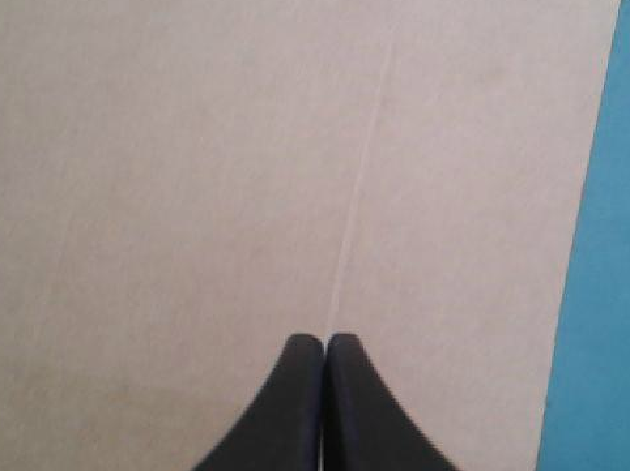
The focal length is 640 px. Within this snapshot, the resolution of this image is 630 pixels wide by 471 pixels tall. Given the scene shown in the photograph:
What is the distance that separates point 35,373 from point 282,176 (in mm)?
134

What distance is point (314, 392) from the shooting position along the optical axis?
97 mm

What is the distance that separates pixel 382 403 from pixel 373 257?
0.653 ft

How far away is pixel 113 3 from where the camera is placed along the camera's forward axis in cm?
28.9

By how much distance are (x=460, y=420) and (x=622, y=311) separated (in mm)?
90

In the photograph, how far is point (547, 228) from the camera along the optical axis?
29.8 centimetres

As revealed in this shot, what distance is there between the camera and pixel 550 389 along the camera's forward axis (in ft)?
0.965

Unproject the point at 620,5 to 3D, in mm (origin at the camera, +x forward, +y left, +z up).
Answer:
(305, -145, 109)

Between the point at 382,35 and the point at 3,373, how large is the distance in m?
0.223

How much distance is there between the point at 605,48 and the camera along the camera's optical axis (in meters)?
0.304

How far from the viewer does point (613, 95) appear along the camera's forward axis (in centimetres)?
30.3

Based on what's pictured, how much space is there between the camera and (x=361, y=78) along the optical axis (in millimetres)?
295

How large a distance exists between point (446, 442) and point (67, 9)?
10.07 inches

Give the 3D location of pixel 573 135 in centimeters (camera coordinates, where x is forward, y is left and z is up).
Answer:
(30.1, -12.0, 4.7)

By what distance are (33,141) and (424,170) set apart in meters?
0.174

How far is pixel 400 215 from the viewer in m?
0.293

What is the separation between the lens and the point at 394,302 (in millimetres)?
291

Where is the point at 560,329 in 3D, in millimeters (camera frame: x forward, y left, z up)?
(296, -111, -43)
